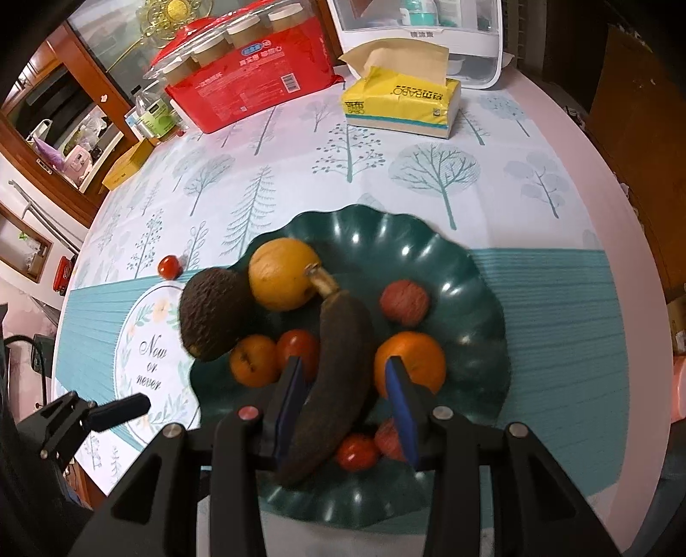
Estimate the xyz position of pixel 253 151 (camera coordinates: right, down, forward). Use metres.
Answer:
(-0.132, -0.210, 0.326)

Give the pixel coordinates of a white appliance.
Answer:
(416, 34)

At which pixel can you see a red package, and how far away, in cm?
[253,81], 31.4 cm

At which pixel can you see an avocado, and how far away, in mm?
(212,315), 157 mm

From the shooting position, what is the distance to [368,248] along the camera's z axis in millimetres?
204

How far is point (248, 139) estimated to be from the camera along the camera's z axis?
347 mm

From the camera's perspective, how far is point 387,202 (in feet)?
0.766

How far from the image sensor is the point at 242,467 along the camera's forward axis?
0.174 ft

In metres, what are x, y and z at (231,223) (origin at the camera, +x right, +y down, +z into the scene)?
(-0.129, -0.081, 0.274)

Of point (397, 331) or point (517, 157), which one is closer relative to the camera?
point (397, 331)

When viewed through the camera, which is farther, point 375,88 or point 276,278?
point 375,88

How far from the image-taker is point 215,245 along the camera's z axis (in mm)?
269

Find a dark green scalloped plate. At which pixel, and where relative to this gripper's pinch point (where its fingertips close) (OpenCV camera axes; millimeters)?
(463, 256), offset (82, -63, 39)

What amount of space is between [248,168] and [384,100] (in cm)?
19.7

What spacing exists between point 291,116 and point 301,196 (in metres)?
0.203

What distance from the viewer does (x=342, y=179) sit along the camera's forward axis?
25.8 cm

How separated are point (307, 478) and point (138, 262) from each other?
37.3 centimetres

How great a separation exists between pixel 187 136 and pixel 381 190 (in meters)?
0.527

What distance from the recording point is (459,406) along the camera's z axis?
144 mm

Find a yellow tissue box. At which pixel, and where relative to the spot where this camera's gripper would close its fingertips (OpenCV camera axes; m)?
(401, 105), offset (0.062, -0.248, 0.103)

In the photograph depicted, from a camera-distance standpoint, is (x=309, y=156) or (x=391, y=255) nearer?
(x=391, y=255)

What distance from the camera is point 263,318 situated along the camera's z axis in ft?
0.700

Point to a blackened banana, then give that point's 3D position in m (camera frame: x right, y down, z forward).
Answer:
(338, 355), at (-0.003, 0.036, 0.151)
